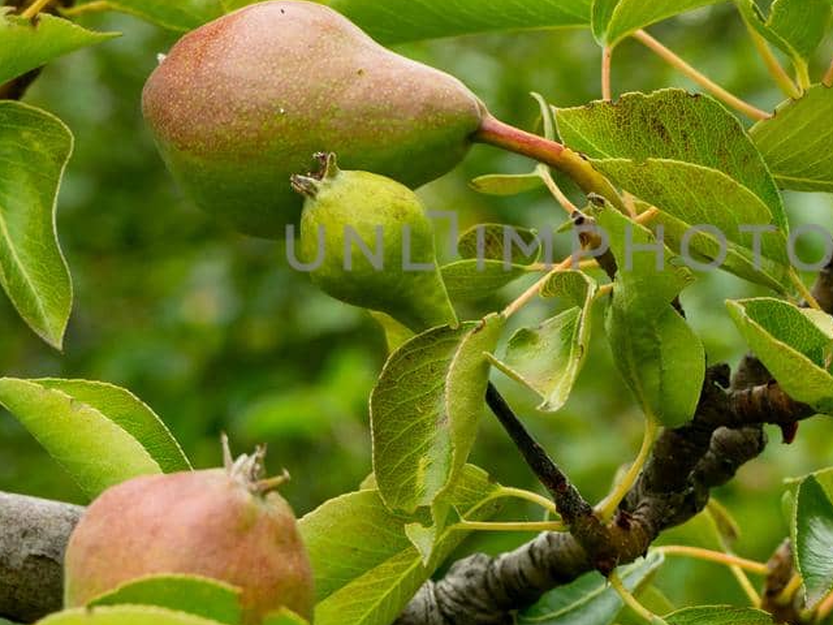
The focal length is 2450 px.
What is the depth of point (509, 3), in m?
0.459
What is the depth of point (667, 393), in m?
0.390
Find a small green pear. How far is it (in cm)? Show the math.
Pixel: (298, 110)
Endpoints: (143, 110), (486, 110)
Apparent size = 486 − 143 = 343 px
Actual size ≈ 5.3 cm
Distance = focal length × actual size ÷ apparent size = 2450 × 5.3 ÷ 343 = 37.9 cm
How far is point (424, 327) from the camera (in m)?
0.382
